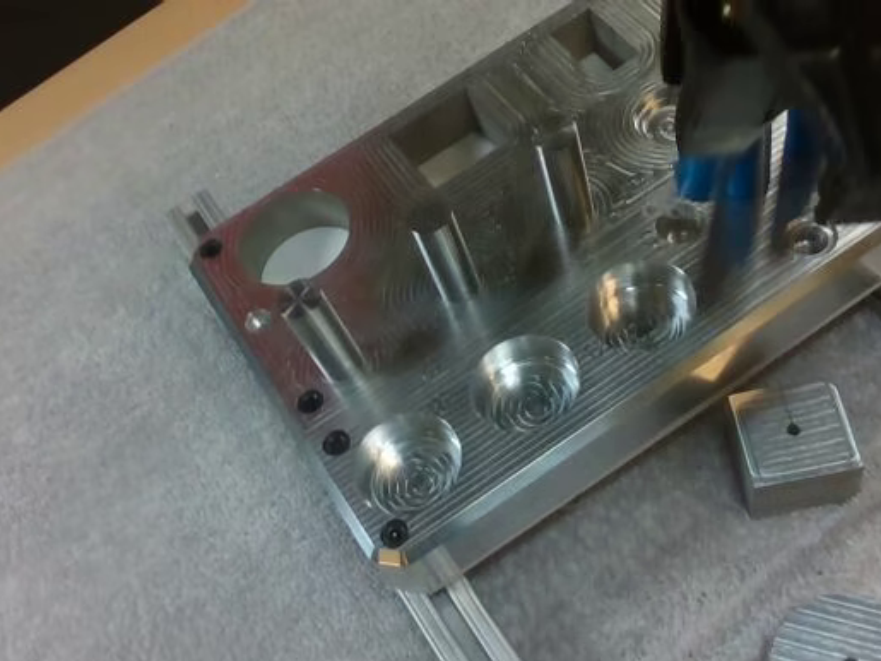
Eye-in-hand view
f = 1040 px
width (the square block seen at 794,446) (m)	0.041
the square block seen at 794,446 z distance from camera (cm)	37.8
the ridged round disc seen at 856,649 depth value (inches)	13.5
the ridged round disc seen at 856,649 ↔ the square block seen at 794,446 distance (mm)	76
